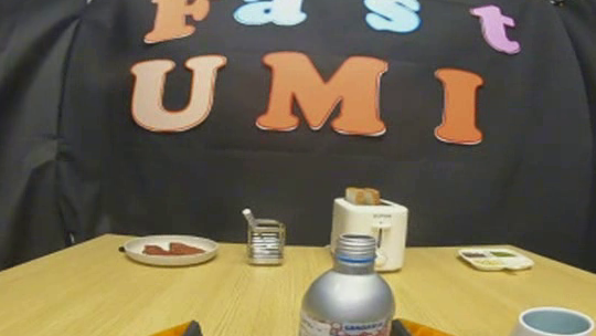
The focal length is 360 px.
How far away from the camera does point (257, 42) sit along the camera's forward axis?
2.912 feet

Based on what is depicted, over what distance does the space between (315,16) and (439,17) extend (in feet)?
1.12

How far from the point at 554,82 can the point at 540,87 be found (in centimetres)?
6.8

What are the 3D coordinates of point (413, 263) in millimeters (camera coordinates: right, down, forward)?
(225, 207, 652)

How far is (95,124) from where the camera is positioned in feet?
2.96

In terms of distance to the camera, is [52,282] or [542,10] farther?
[542,10]

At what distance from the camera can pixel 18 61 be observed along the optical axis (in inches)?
29.26

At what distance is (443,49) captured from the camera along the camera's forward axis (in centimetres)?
86.0

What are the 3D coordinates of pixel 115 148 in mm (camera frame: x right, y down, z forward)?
(-498, -71, 903)

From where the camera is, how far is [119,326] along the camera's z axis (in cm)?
33.7

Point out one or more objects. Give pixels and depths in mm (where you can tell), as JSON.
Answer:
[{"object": "wooden table", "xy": [71, 310], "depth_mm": 360}, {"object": "toaster", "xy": [369, 230]}, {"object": "plate", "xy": [170, 251]}, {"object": "metal rack", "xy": [266, 241], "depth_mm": 664}]

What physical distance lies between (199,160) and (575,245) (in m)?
1.10

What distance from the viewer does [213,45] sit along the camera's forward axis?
0.90 m

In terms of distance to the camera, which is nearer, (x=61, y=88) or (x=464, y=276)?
(x=464, y=276)

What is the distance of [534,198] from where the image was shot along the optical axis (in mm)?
825

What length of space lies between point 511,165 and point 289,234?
2.029 feet

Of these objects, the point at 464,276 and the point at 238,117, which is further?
the point at 238,117

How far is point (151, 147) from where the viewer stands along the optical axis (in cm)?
89.6
